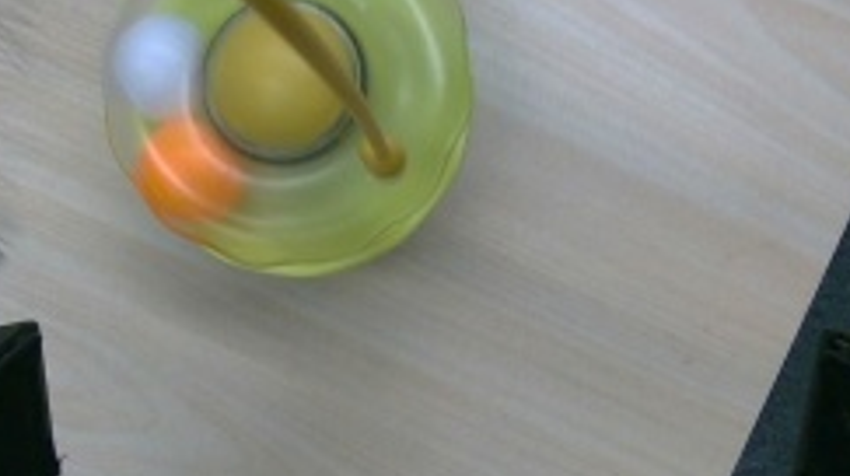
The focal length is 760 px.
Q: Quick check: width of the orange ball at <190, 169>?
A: 2.3 centimetres
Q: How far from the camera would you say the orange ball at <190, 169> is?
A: 17.3 centimetres
